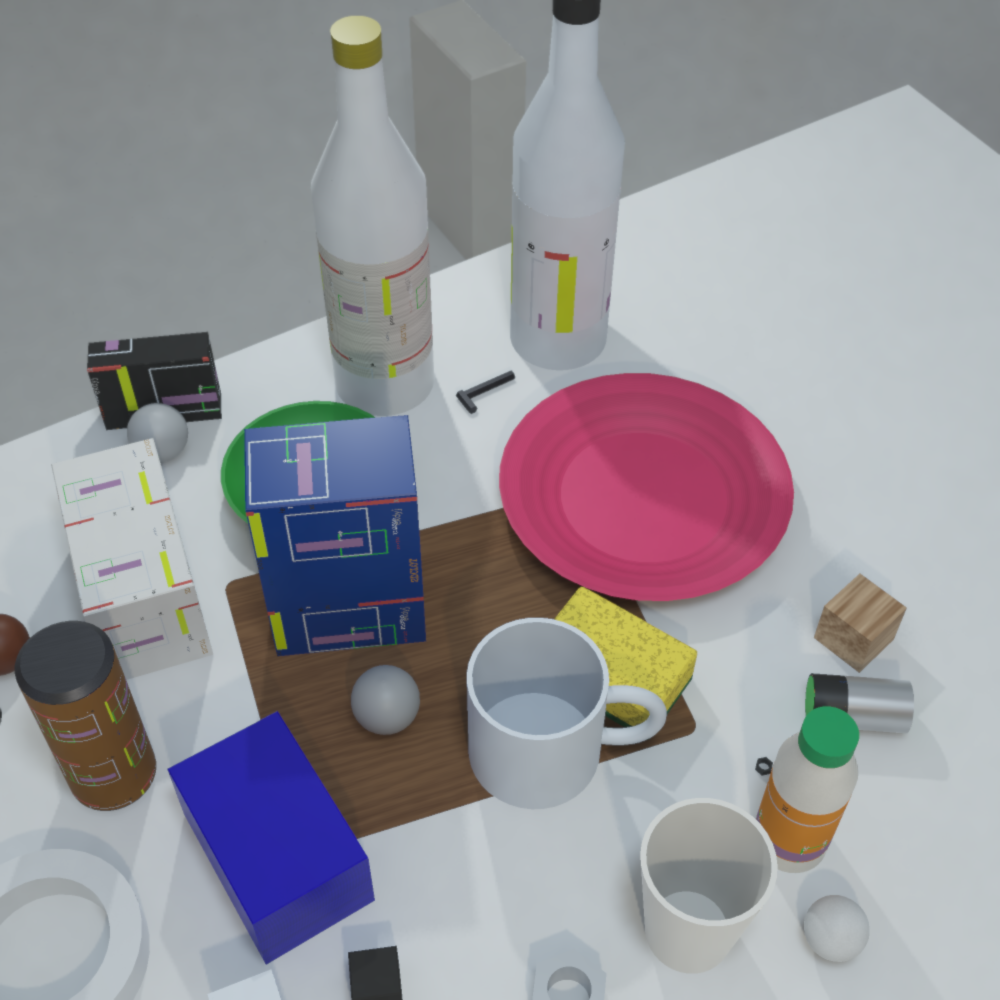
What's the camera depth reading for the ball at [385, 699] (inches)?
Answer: Around 33.6 in.
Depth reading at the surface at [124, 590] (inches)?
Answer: 33.7 in from the camera.
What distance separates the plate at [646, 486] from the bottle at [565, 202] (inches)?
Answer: Straight line: 8.2 in.
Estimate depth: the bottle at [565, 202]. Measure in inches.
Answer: 37.6 in.
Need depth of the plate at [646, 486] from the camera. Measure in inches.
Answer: Approximately 39.6 in.
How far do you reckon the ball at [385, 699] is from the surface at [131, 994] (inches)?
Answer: My estimate is 8.5 in.
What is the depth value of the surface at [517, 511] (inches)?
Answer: It's roughly 38.3 in from the lens.
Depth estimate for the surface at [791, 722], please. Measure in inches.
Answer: That's 35.1 in.
